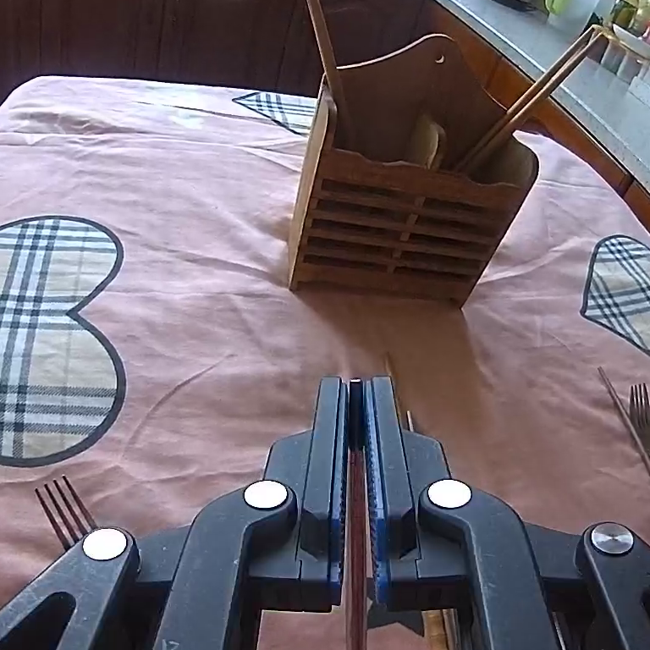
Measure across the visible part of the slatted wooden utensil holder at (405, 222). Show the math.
Real size ≈ 20.8 cm
Edges: (394, 294), (446, 36)
Size in the image = sqrt((446 - 394)^2 + (294 - 36)^2) = 263 px
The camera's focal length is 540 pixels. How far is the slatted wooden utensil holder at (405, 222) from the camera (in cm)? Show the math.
Distance = focal length * real size / size in the image = 540 * 20.8 / 263 = 42.7 cm
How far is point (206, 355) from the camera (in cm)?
34.8
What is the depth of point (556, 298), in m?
0.51
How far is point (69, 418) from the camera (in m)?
0.28
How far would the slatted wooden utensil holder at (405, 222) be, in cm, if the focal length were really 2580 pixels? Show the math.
Distance = focal length * real size / size in the image = 2580 * 20.8 / 263 = 204.0 cm
